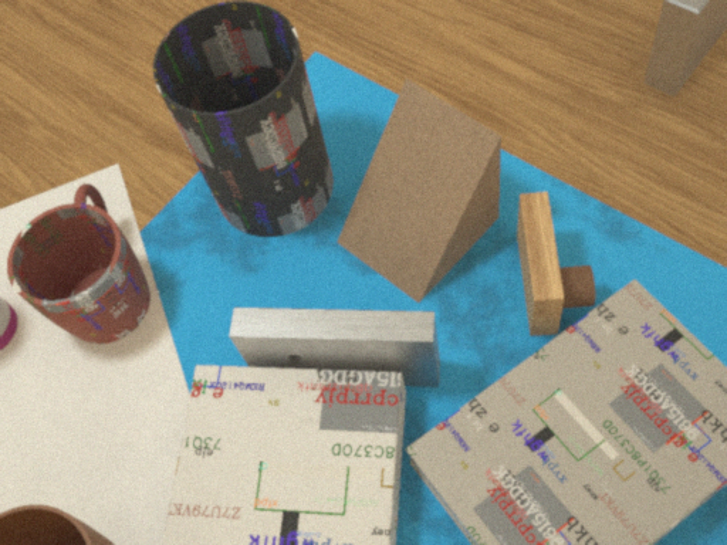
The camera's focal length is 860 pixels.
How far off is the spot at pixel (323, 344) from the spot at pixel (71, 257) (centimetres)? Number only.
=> 26
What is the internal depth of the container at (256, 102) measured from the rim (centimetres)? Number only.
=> 17
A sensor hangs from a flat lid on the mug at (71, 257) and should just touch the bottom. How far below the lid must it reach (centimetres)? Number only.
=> 9
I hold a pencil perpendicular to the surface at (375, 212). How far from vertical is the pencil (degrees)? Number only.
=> 47
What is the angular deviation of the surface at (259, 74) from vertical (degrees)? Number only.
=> 0
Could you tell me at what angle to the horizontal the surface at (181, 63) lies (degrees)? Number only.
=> 90
